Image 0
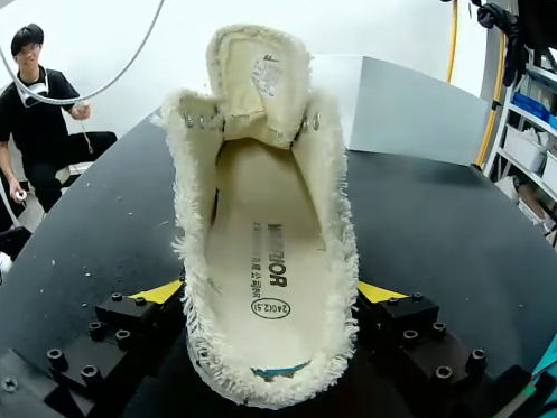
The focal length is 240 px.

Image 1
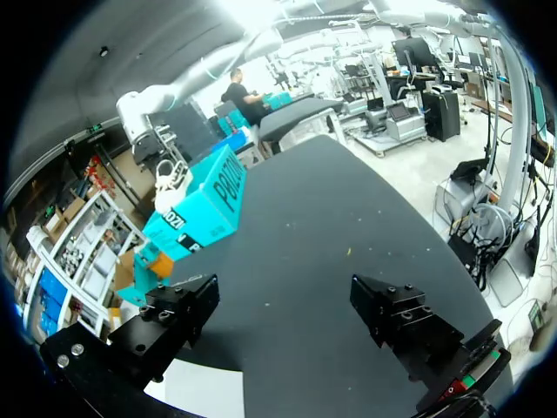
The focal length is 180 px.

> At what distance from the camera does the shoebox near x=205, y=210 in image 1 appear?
44.0 centimetres
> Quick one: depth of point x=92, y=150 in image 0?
96.1 centimetres
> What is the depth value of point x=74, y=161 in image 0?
93.6 centimetres
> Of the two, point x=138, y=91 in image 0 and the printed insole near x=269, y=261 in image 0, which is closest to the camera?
The printed insole near x=269, y=261 in image 0
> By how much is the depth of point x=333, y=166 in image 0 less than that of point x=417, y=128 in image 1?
135.9 centimetres
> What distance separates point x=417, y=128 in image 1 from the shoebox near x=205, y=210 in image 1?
215.9 centimetres
